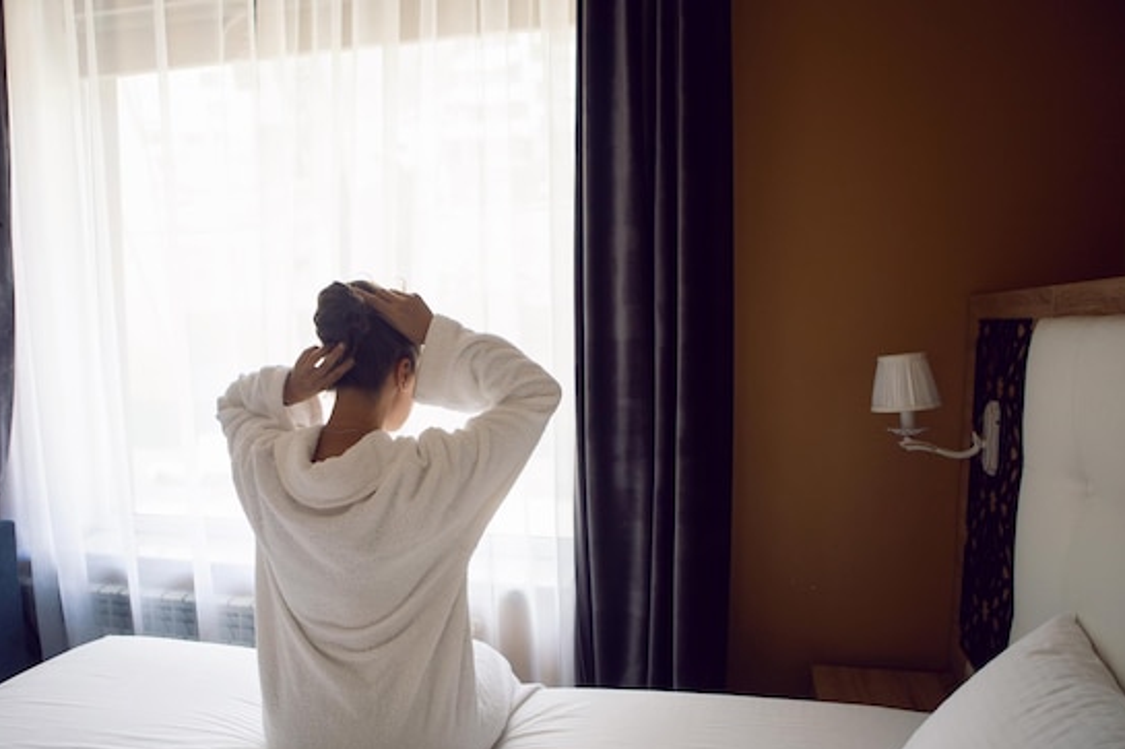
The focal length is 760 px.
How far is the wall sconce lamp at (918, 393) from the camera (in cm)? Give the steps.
Endpoints: (870, 410), (1000, 410)
Actual size ≈ 27.6 cm
Size in the image = 1000 - 870 = 130 px
Distance = focal length * actual size / size in the image = 760 * 27.6 / 130 = 161.4 cm
